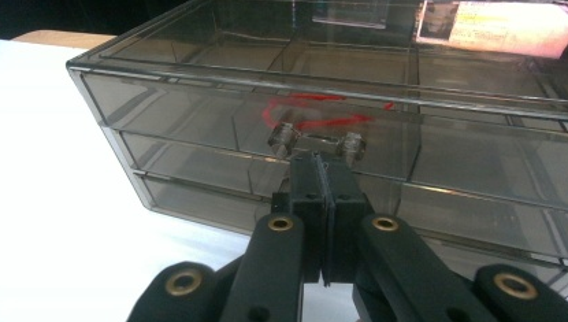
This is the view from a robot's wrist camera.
The spot at pixel <159, 103> or the spot at pixel <174, 155>, farther from camera?
Answer:
the spot at pixel <174, 155>
distance the spot at pixel <159, 103> and the spot at pixel <145, 122>
Answer:
0.017 m
what is distance of the spot at pixel <567, 167> to the camera
Answer:
0.099 m
Who's closer to the camera, the spot at pixel <435, 126> or the spot at pixel <145, 122>?
Answer:
the spot at pixel <435, 126>
Distance from the spot at pixel <449, 181> to the spot at pixel <174, 155>?
Answer:
0.128 m
The spot at pixel <449, 181> closer than 0.07 m to the lens? Write 1 for yes and 0 for no.
Answer:
0
Camera-to-spot at pixel <96, 51> range?
Answer:
0.139 m
Can you estimate how far the spot at pixel <567, 167> is from the spot at pixel <435, 126>?
Answer:
0.045 m
